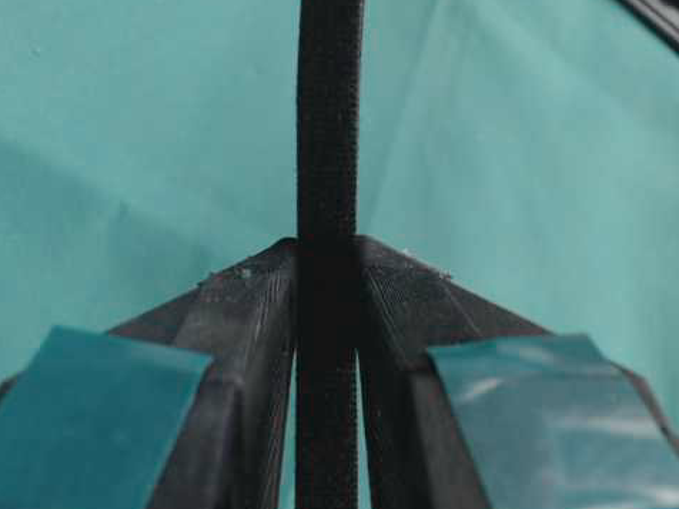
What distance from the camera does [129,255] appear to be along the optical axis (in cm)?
37.5

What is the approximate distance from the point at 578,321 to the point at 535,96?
16.1cm

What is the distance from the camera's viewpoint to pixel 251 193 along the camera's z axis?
42.8 cm

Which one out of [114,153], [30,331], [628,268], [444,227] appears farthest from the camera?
[628,268]

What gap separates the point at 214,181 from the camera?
1.370 ft

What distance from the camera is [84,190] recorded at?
0.376 m

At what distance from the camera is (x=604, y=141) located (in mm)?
621

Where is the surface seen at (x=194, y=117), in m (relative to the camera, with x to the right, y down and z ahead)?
(-0.069, -0.065, 0.427)

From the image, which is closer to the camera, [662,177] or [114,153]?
[114,153]

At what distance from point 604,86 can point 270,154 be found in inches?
12.30

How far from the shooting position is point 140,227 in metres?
0.384

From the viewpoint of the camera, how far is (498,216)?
1.720 ft

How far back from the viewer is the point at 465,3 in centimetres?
60.1

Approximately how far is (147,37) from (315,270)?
311mm

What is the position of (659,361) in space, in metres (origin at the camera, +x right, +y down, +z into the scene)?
(0.190, 0.063, 0.549)

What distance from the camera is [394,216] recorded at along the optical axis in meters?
0.476

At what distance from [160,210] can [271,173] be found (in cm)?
6.8

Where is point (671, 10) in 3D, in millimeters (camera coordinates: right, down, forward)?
(263, -194, 725)

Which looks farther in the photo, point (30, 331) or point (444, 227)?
point (444, 227)

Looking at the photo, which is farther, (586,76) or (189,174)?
(586,76)

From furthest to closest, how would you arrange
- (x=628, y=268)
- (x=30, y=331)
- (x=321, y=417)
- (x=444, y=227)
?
(x=628, y=268) > (x=444, y=227) > (x=30, y=331) > (x=321, y=417)

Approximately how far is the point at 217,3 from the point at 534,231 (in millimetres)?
223

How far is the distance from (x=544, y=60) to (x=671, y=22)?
15.6 cm
